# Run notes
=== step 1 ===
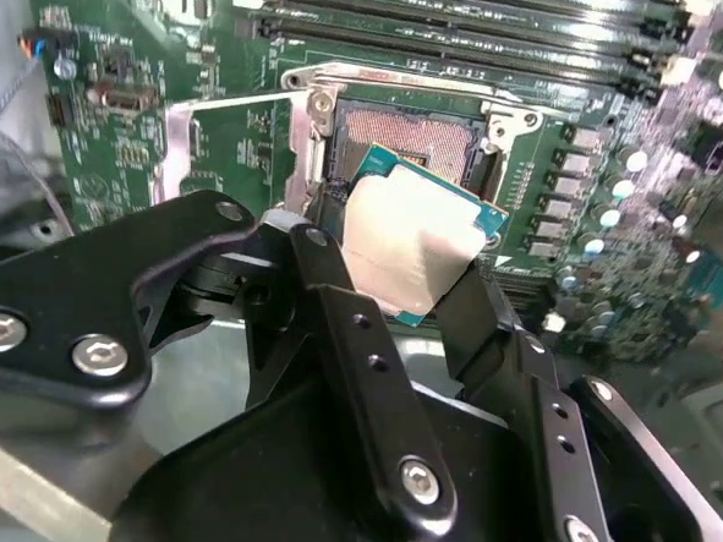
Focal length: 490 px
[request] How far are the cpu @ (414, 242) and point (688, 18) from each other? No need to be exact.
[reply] Best guess: 5 in.
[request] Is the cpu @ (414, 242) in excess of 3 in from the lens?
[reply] yes
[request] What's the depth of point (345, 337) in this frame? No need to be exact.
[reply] Depth: 3 in.
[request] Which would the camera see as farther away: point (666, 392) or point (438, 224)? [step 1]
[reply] Point (666, 392) is deeper.
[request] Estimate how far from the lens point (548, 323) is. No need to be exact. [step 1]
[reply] Maybe 9 in.
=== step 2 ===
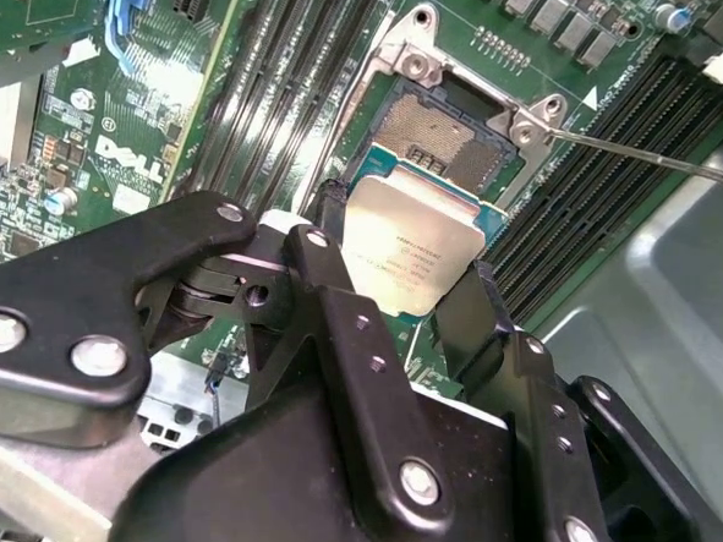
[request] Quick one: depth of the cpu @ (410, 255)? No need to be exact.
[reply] Around 6 in.
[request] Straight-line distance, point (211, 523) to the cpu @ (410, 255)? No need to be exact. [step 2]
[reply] 4 in or so.
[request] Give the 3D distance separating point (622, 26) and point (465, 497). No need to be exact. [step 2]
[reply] My estimate is 6 in.
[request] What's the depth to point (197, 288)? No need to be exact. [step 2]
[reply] 4 in or so.
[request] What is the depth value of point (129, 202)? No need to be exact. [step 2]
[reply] Around 8 in.
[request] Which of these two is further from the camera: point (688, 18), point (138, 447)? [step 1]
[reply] The more distant is point (688, 18).
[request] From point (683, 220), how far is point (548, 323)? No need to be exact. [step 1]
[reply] Around 3 in.
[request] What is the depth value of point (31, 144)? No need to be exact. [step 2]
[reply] Looks like 7 in.
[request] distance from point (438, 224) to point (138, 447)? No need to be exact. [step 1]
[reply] Roughly 4 in in a straight line.
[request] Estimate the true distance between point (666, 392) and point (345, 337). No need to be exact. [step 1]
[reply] About 8 in, straight-line.
